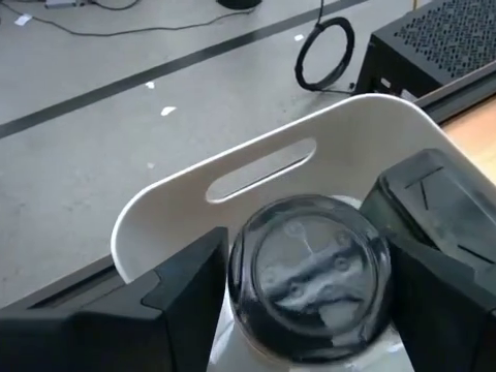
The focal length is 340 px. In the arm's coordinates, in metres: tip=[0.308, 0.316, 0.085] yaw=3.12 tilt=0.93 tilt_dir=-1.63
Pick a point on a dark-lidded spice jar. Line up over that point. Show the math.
Dark-lidded spice jar: pixel (310, 271)
Where the gripper would land: (300, 247)
Error right in the image ≈ -0.002 m
Error up in the image ≈ -0.017 m
Image right, in the arm's axes = (cos(yaw), sin(yaw)) = (cos(3.12), sin(3.12)) = (-1.000, 0.022)
Image up, in the arm's axes = (-sin(yaw), cos(yaw)) = (-0.022, -1.000)
Move = error right × image right + error up × image up = -0.002 × (-1.000, 0.022) + (-0.017) × (-0.022, -1.000) = (0.002, 0.017) m
New position = tip + move = (0.308, 0.316) + (0.002, 0.017) = (0.310, 0.333) m
Distance to move = √(0.002² + 0.017²) = 0.017 m
Lined up before moving (within 0.02 m)? 0.017 < 0.02, so yes
